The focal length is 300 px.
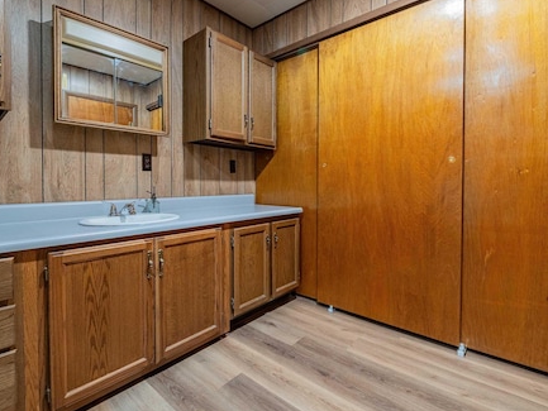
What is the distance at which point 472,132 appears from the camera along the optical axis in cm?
174

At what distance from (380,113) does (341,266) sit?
113 centimetres

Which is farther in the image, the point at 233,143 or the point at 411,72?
the point at 233,143

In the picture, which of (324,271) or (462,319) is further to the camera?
(324,271)

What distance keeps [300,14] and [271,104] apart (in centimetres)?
76

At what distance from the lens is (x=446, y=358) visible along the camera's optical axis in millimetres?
1822

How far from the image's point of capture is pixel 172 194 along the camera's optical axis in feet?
7.12

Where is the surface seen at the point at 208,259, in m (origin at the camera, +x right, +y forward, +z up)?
(-0.40, 1.75, -0.31)

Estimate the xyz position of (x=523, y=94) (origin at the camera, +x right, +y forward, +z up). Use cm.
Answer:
(127, 159, 58)

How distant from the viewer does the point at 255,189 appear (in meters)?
2.88

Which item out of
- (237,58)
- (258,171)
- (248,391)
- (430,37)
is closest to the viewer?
(248,391)

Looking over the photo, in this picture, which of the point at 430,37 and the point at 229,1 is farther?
the point at 229,1

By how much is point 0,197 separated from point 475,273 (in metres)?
2.57

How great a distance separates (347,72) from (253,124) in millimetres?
798

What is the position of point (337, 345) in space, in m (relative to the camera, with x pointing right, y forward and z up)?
(0.38, 1.91, -0.85)

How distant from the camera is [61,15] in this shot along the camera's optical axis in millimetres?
1445

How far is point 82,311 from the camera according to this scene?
123 cm

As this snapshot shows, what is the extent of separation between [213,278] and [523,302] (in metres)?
1.66

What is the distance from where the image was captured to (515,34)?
5.21ft

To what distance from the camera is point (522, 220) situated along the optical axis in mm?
1648

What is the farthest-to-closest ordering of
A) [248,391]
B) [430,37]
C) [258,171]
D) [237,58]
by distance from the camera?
[258,171]
[237,58]
[430,37]
[248,391]

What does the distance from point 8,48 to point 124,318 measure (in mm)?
1295

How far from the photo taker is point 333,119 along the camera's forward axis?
7.35 feet
